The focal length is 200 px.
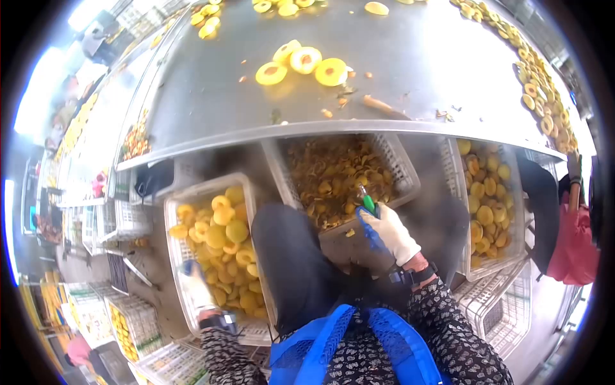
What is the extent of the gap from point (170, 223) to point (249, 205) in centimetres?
34.6

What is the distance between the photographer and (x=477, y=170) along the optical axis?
52.7cm

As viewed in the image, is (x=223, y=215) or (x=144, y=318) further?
(x=144, y=318)

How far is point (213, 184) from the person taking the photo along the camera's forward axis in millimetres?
571

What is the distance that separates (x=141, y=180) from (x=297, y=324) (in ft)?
3.02

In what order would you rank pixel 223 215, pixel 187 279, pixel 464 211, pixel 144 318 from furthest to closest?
pixel 144 318 → pixel 223 215 → pixel 187 279 → pixel 464 211

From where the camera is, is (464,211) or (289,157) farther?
(289,157)

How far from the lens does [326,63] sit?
368 mm

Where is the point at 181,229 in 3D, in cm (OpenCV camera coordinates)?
(-42.8, 10.3, 57.9)

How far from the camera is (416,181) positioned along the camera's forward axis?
1.537ft

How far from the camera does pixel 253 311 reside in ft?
2.11

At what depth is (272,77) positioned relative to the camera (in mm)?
389

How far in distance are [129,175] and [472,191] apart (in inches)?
63.44

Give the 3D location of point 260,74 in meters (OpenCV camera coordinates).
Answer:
(-0.108, -0.296, 0.389)

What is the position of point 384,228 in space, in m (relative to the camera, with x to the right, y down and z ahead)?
(0.140, 0.052, 0.329)

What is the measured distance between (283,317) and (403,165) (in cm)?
49.4

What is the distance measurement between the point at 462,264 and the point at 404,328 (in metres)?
0.45

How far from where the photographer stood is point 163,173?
0.70m

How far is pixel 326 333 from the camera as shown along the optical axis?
0.22 meters

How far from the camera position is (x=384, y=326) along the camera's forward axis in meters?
0.21

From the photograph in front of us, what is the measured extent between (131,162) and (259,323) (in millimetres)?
728

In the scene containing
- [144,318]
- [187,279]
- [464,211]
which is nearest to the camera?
[464,211]

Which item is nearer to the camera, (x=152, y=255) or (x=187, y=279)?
(x=187, y=279)
